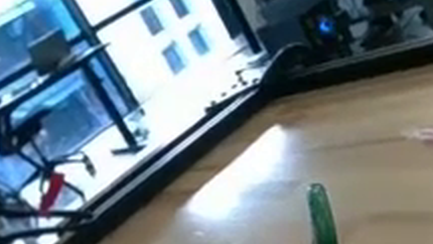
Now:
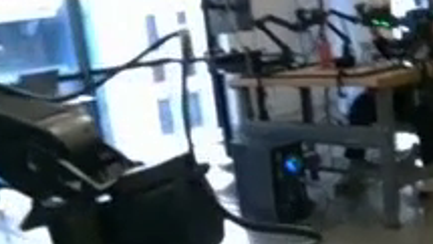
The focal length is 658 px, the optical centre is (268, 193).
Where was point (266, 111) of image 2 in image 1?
out of view
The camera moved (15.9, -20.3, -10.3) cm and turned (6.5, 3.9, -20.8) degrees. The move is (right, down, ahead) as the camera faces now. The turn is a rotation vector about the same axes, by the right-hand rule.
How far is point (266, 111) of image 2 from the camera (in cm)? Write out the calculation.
Same point in image 1: out of view, so can't triangulate
Depth by eye: about 418.0 cm
